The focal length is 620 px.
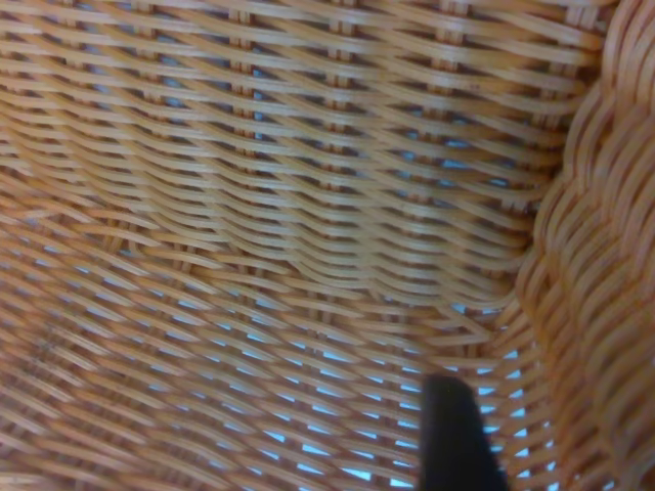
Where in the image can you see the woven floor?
(257, 257)

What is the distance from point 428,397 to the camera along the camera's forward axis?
11.5 cm

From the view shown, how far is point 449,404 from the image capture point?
10.9cm

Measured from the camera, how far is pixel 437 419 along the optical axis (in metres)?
0.103
